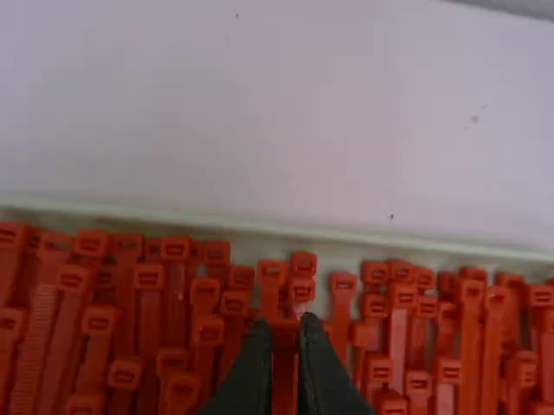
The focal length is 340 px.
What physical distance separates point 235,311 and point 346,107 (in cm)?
9.4

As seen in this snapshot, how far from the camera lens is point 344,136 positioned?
0.141 m

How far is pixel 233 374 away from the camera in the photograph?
0.063 metres

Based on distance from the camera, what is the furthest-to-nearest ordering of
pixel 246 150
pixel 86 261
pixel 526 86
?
1. pixel 526 86
2. pixel 246 150
3. pixel 86 261

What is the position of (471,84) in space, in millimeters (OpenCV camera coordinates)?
(88, -60, 158)

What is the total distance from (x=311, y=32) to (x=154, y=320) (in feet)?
0.433

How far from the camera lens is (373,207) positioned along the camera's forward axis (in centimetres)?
13.7

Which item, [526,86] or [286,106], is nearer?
[286,106]

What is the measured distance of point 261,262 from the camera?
114 millimetres

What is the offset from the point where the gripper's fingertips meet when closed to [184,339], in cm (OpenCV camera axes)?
(-3.3, 0.7, 1.5)

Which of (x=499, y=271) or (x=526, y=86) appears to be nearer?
(x=499, y=271)

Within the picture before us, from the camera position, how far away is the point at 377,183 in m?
0.140

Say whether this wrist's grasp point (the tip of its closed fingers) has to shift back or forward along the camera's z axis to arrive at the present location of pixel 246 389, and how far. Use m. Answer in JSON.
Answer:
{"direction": "back", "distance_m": 0.036}

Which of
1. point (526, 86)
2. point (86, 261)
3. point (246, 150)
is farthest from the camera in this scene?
point (526, 86)

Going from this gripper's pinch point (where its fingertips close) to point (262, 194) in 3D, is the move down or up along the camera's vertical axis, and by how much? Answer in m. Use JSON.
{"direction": "up", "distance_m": 0.041}

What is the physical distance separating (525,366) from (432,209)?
64 millimetres

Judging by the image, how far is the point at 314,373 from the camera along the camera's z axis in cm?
6.4

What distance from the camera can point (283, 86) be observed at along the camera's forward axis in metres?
0.141

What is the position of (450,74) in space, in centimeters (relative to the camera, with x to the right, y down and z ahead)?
(7.8, -6.4, 15.7)

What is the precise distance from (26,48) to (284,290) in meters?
0.131

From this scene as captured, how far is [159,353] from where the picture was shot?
10.5 centimetres

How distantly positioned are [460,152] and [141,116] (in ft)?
0.441

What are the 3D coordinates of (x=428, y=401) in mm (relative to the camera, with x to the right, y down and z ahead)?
(51, 68, 118)

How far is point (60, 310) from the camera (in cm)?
10.3

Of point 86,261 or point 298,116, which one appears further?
point 298,116

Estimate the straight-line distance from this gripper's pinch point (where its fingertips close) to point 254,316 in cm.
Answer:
2.2

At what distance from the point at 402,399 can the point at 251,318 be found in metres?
0.058
